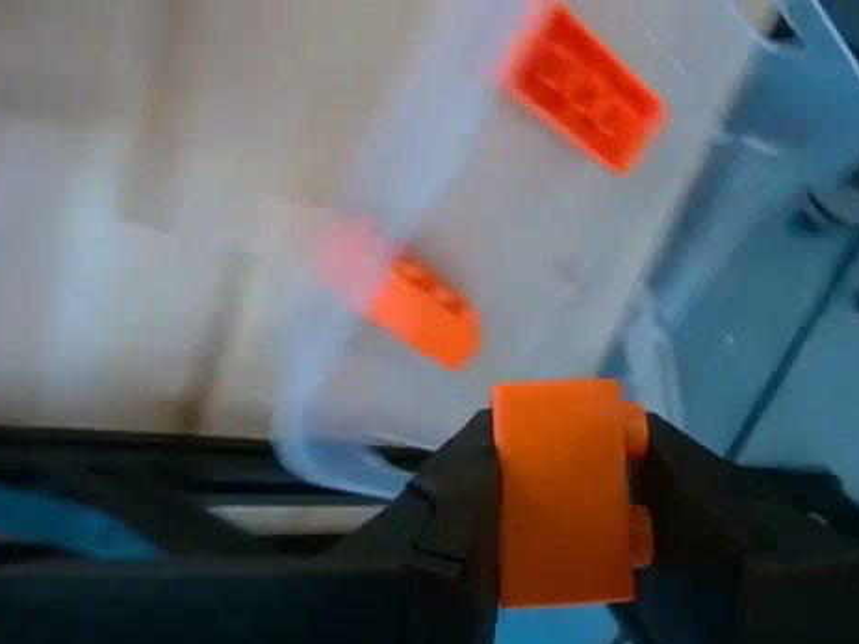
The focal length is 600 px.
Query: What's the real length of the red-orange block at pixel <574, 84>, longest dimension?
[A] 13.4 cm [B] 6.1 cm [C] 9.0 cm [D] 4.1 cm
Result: B
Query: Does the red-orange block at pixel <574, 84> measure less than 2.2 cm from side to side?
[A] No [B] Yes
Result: A
